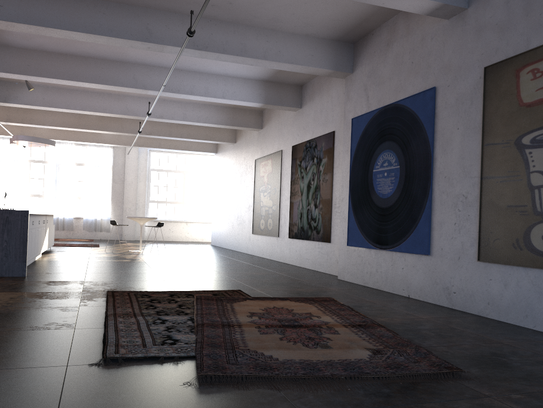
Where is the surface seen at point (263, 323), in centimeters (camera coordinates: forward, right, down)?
(450, -7, 104)

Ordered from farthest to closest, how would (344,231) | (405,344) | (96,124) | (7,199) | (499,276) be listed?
1. (7,199)
2. (96,124)
3. (344,231)
4. (499,276)
5. (405,344)

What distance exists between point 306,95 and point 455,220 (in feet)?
19.8

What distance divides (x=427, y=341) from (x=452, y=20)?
4.04 meters

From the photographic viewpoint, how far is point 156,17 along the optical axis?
774 centimetres

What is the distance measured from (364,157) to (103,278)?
172 inches

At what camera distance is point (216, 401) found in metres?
2.60

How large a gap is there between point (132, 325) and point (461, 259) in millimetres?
3676

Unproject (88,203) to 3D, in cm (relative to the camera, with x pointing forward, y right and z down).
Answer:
(2080, -722, -3)

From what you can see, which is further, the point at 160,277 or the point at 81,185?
the point at 81,185

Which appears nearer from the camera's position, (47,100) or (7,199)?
(47,100)

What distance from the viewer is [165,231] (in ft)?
72.1

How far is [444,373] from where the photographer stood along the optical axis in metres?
3.15

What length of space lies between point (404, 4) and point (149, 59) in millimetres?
5719

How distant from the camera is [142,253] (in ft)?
44.3

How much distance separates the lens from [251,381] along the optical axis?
2.95 metres

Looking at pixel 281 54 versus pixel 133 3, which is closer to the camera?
pixel 133 3

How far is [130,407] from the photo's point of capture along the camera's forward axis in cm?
249

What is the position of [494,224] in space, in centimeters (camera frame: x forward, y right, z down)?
(537, 233, 21)

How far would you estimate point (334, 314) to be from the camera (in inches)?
202

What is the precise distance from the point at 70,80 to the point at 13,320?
6.71 meters

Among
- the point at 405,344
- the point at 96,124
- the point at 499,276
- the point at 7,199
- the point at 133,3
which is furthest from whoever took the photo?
the point at 7,199

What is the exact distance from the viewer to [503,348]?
399 cm
